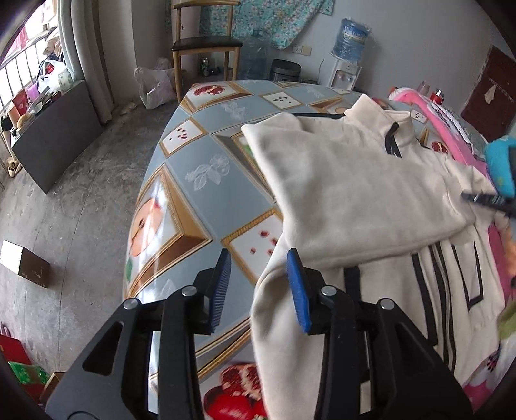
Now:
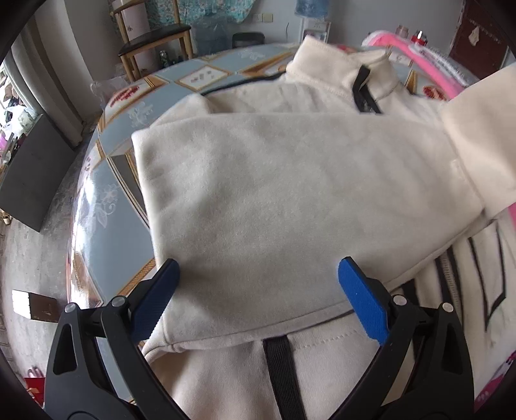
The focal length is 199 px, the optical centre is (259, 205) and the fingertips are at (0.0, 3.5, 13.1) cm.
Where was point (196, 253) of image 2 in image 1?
[309, 207]
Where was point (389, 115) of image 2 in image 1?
[405, 159]
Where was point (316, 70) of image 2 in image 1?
[365, 119]
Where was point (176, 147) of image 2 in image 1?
[285, 145]
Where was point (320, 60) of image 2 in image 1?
[368, 113]
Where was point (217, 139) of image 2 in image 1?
[311, 148]
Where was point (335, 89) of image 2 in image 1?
[375, 134]
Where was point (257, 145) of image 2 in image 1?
[333, 159]
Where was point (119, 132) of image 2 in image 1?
[217, 118]
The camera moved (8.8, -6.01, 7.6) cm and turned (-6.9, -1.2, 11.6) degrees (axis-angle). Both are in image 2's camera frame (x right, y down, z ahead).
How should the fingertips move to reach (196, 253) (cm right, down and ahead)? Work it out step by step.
Match in image 1: (309, 207)
Lens distortion: small
Corrected for the turn = (309, 207) rotated by (6.9, 1.2, -11.6) degrees = (311, 172)
Parallax in x = 311 - 196 = 115 px
Pixels from centre = 311 - 259 = 52 px
Depth = (focal length * move right - pixels from centre * move ahead) / parallax = (199 * 8.8 - 52 * 7.6) / 115 = (1751.2 - 395.2) / 115 = 1356 / 115 = 11.8 cm
Right of the camera: about -4.0 cm
Down from the camera: about 3.0 cm
Offset = (right, down, depth) - fingertips = (-4.0, 3.0, 11.8) - (0.0, 3.5, 13.1) = (-4.0, -0.5, -1.3) cm
Is that point where the fingertips would close? maybe
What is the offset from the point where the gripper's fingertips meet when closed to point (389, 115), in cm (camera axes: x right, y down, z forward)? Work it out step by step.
Match in image 1: (405, 159)
Lens distortion: too large to triangulate
Depth by eye: about 18.1 cm
Right of the camera: about 15.5 cm
Down from the camera: about -10.7 cm
Offset = (right, down, depth) - fingertips = (15.5, -10.7, 18.1) - (0.0, 3.5, 13.1) = (15.5, -14.2, 5.0) cm
Is that point where the fingertips would close? no
